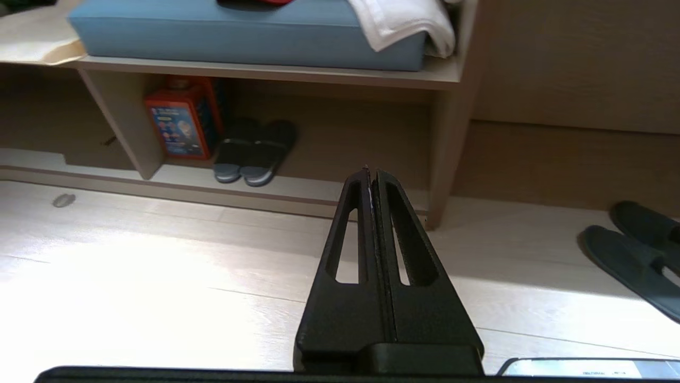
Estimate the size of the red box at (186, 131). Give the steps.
True size ~ 20.1 cm
Endpoints: (172, 89), (196, 158)
Apparent size = sqrt((196 - 172)**2 + (158 - 89)**2) = 73 px
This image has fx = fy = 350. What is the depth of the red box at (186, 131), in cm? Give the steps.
Distance from the camera = focal length * true size / apparent size = 350 * 20.1 / 73 = 96.4 cm
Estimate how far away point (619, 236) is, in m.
0.857
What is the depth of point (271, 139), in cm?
104.5
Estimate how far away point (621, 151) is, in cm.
111.6
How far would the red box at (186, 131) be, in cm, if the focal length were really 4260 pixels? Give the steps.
Distance from the camera = focal length * true size / apparent size = 4260 * 20.1 / 73 = 1173.0 cm
